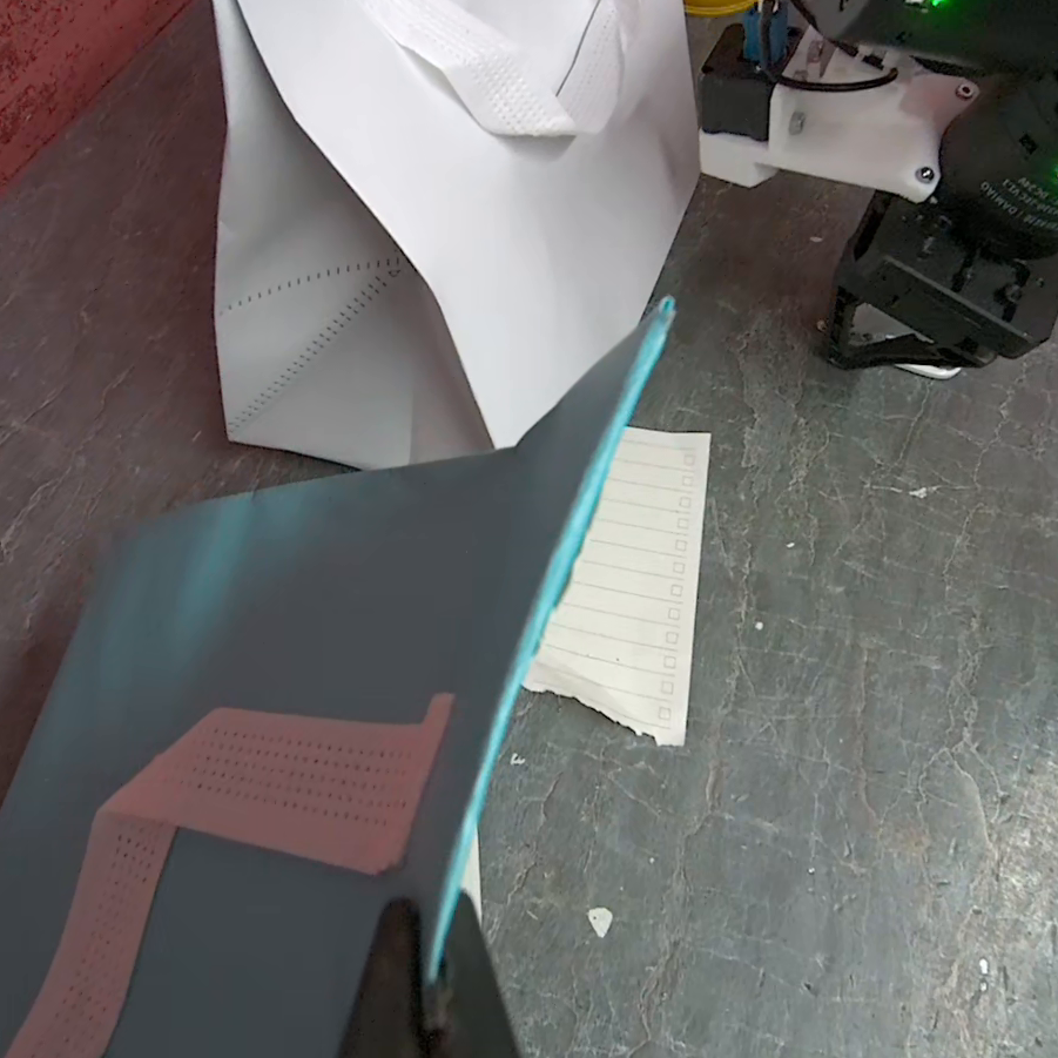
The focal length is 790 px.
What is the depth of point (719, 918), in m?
0.28
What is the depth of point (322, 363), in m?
0.33
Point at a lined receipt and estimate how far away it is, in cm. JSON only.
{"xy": [618, 635], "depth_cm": 33.2}
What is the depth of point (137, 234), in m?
0.46
